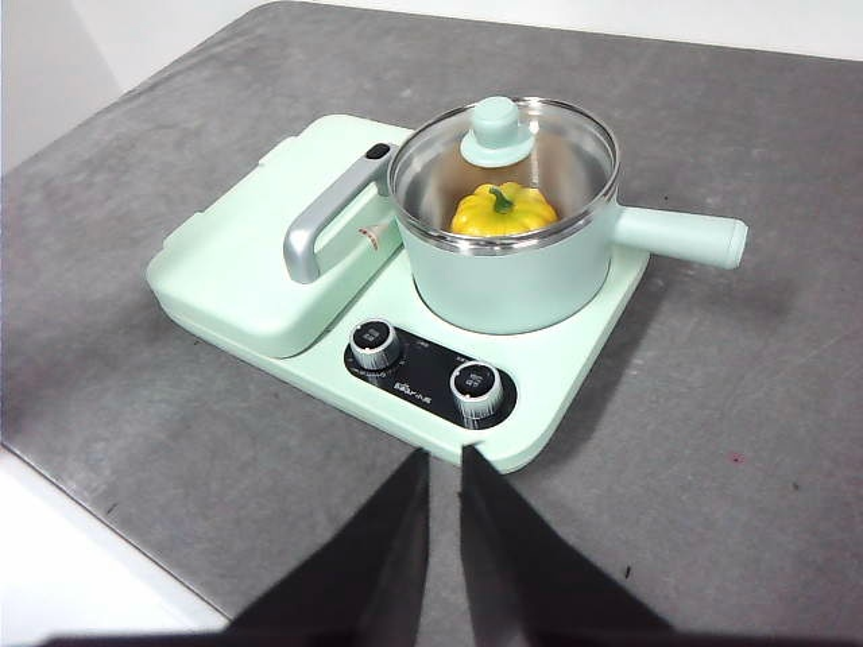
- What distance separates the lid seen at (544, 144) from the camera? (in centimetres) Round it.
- 44 cm.
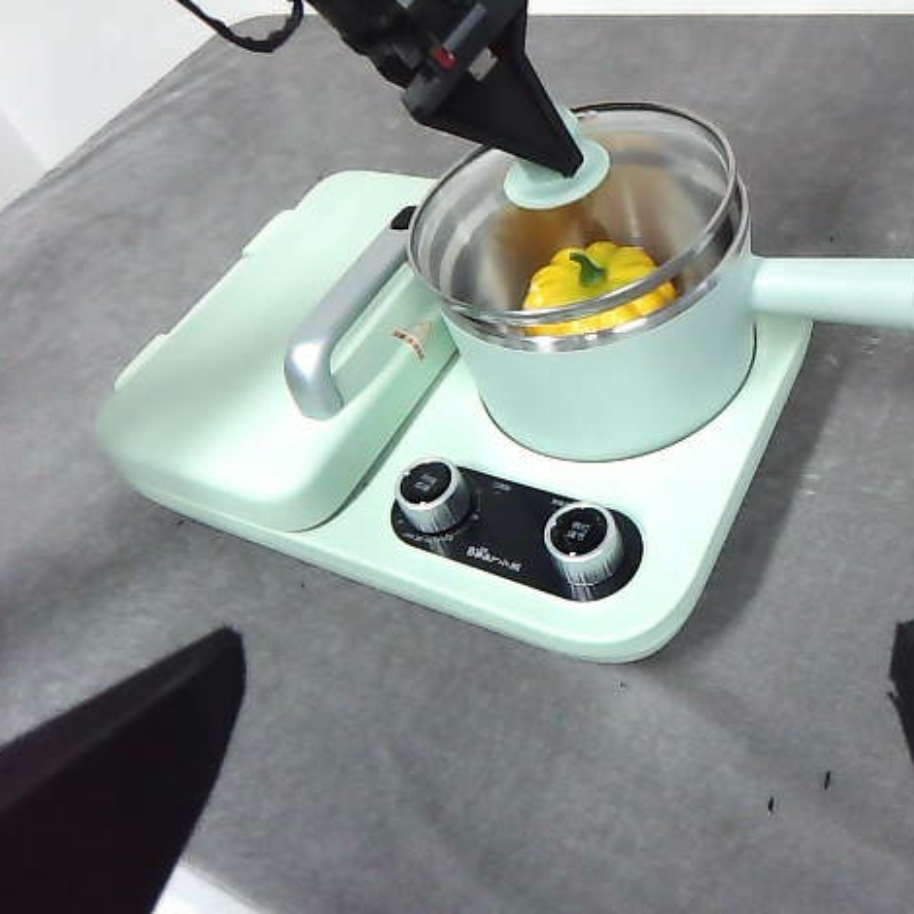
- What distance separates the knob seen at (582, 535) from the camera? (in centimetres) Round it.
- 39 cm.
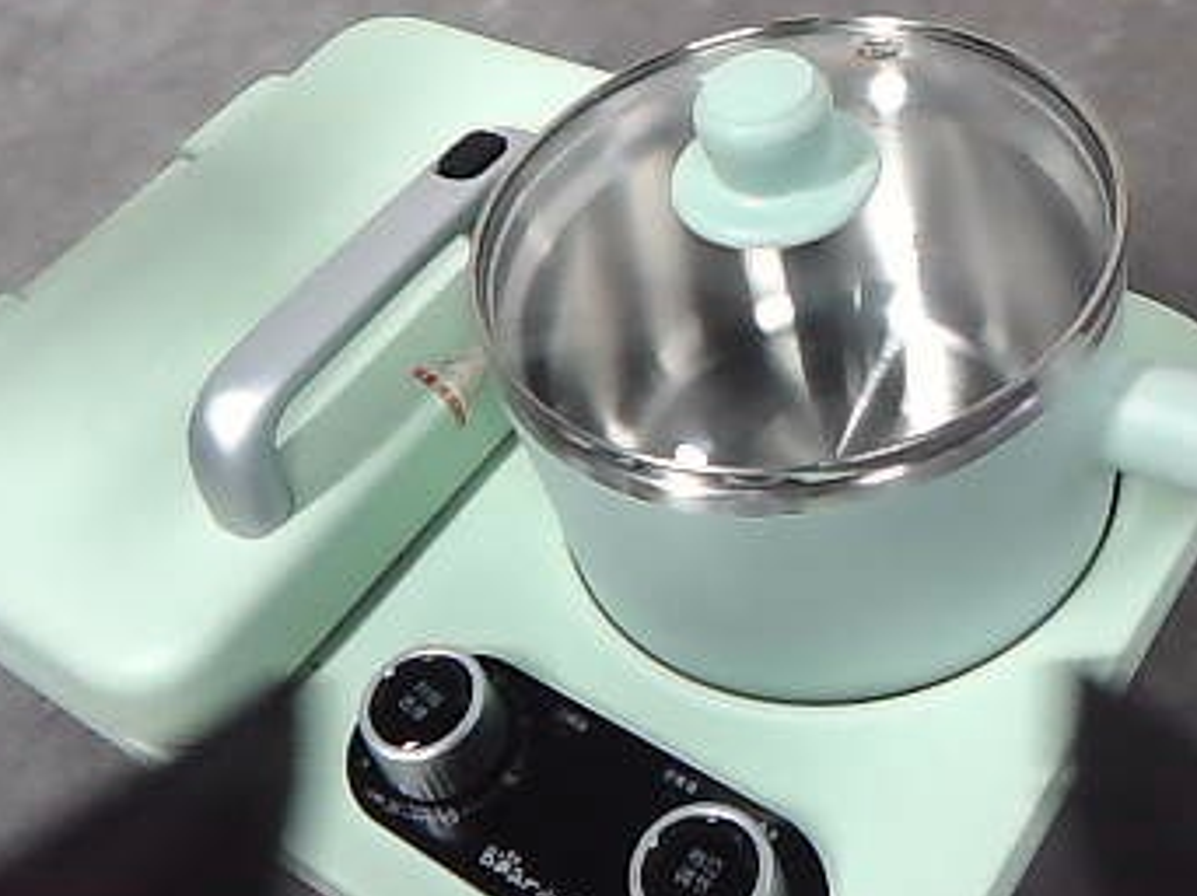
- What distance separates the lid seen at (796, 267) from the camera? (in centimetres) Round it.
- 36 cm.
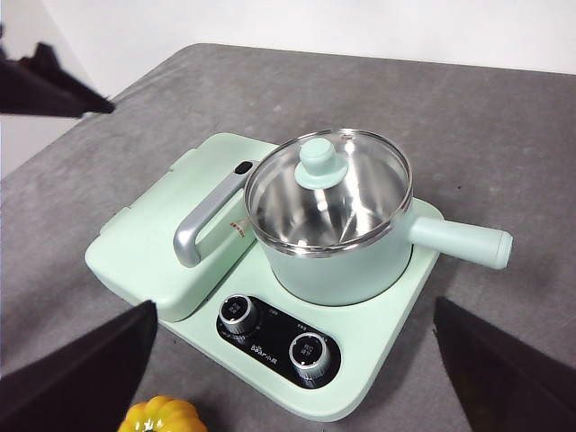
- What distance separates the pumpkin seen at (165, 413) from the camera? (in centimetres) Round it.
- 36 cm.
